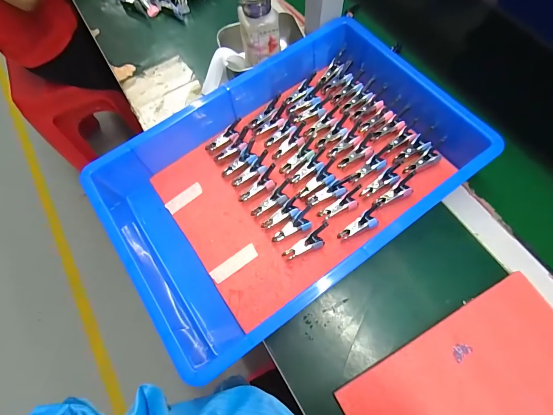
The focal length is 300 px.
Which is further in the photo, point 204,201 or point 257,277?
point 204,201

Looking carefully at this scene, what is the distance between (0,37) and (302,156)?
0.809 metres

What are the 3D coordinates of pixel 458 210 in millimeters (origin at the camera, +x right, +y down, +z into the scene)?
(246, 4, 408)

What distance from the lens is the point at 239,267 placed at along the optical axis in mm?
386

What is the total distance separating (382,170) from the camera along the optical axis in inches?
15.97

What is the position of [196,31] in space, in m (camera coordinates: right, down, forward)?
(-0.157, -0.344, 0.591)

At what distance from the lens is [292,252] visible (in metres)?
0.381

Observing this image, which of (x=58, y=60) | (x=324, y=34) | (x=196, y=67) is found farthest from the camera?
(x=58, y=60)

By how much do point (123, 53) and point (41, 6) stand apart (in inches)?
12.99

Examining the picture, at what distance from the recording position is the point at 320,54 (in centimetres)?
46.0

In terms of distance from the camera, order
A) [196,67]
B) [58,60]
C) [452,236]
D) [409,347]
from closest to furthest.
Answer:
[409,347] < [452,236] < [196,67] < [58,60]

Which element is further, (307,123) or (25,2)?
(25,2)

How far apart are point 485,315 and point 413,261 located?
0.313 feet

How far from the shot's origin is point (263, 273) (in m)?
0.382

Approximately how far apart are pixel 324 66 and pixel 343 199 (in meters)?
0.227

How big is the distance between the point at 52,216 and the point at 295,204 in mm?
1302

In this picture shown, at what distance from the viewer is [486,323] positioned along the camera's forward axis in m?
0.345

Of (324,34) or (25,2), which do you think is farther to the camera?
(25,2)

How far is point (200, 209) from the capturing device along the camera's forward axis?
420 millimetres

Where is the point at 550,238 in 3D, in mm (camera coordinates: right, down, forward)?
(423, 48, 467)

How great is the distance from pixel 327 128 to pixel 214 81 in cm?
19.9

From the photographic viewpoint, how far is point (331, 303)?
374 millimetres

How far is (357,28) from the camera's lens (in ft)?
1.431
